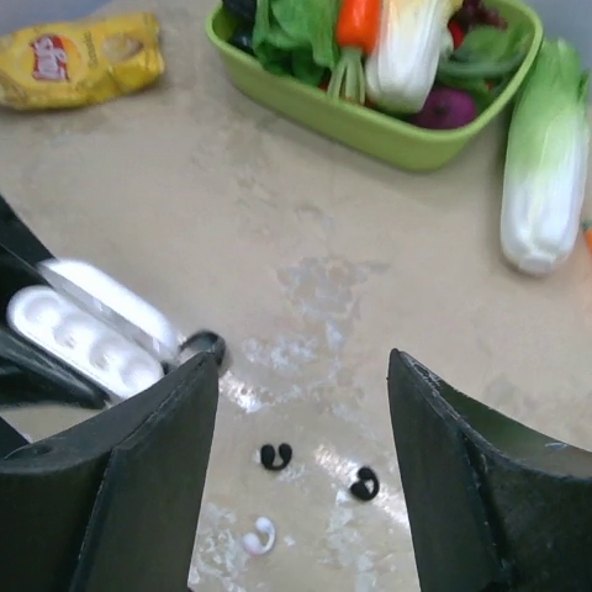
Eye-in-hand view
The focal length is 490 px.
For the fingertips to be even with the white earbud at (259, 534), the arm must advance 2 centimetres.
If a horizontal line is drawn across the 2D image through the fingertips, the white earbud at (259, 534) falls below it.
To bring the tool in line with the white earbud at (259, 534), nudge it left.
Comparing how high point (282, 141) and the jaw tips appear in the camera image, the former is higher.
